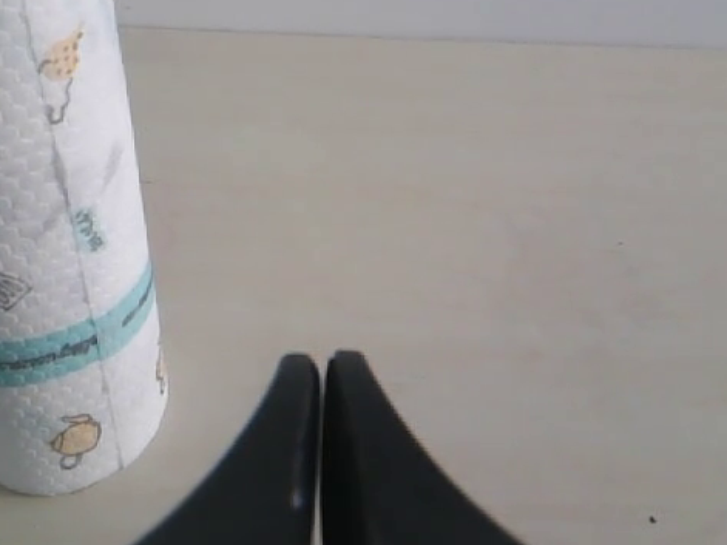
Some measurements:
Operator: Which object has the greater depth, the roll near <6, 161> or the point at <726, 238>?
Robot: the point at <726, 238>
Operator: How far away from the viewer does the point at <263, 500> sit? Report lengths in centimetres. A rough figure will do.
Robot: about 8 cm
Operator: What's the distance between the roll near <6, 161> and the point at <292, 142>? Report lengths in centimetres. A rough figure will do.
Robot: about 31 cm
